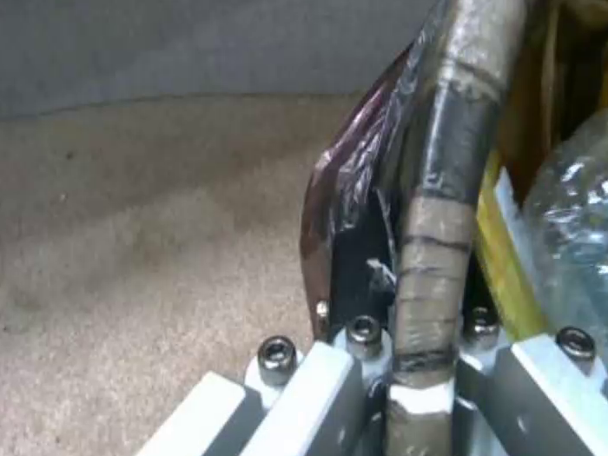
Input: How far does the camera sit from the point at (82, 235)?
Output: 16.9 inches.
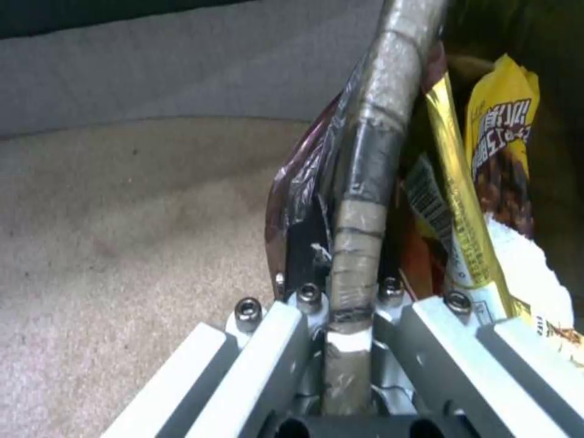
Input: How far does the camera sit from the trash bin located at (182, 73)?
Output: 16.9 inches.
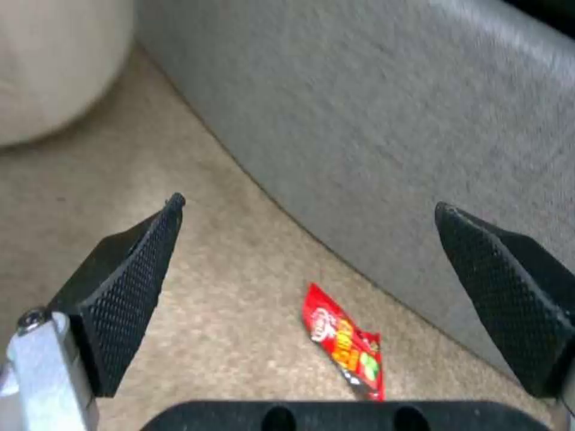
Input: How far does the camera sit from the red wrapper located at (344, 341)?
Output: 9.3 inches.
